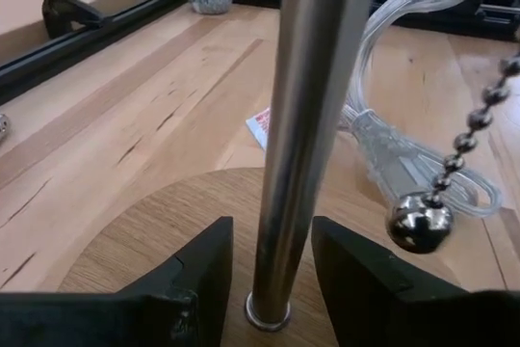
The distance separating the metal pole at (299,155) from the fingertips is 5.7 centimetres.
